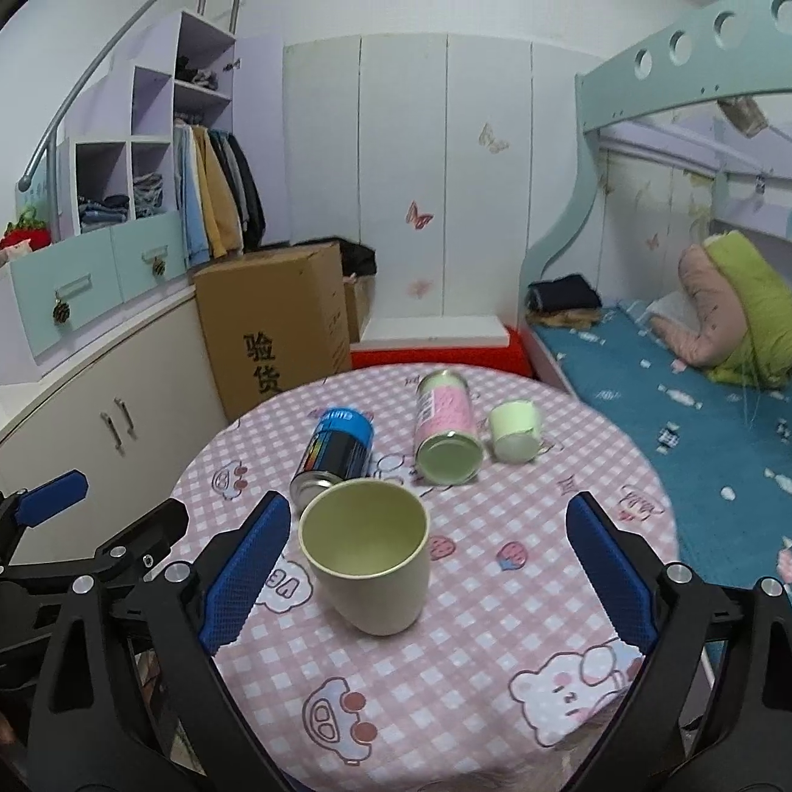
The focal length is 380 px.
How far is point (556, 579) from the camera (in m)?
0.28
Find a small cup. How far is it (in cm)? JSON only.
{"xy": [513, 430], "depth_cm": 38.6}
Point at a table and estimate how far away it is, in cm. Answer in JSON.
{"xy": [489, 616], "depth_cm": 25.2}
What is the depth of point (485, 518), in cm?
34.3
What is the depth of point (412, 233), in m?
1.66
